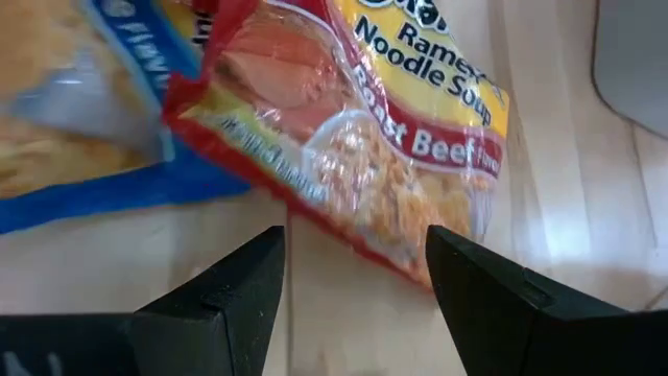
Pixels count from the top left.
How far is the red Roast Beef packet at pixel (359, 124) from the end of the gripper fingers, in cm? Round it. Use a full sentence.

The straight-line distance between the gripper tips and the red Roast Beef packet at pixel (359, 124) is 4 centimeters.

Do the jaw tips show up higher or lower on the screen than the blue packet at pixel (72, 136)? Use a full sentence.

The jaw tips are lower in the image.

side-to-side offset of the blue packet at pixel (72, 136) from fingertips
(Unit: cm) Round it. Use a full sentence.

The side-to-side move that centers the gripper on the blue packet at pixel (72, 136) is 8 centimeters left.

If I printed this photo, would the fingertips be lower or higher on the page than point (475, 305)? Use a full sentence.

In the photo, the fingertips appear higher than point (475, 305).

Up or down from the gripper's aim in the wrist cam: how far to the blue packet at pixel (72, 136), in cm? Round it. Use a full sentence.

To line the gripper up with the blue packet at pixel (72, 136) in its own frame, it must move 4 centimeters up.

